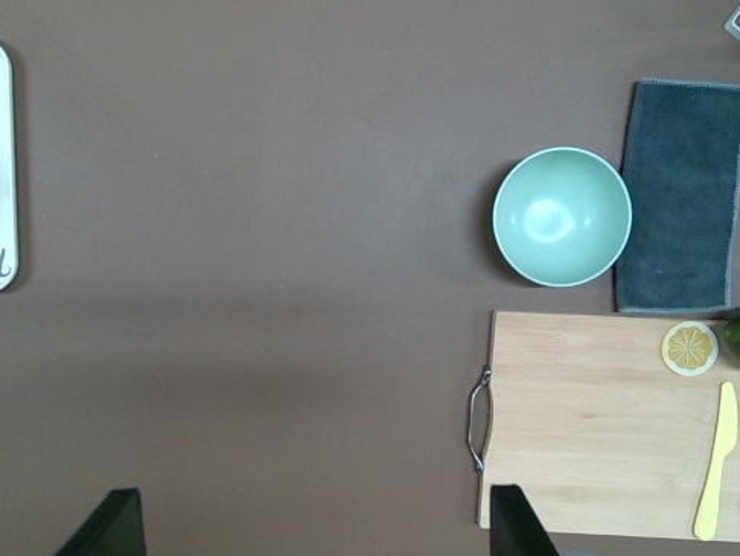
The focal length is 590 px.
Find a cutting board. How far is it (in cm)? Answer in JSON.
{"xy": [612, 424], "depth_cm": 61.8}
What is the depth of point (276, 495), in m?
0.64
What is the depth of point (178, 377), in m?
0.63
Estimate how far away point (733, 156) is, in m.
0.60
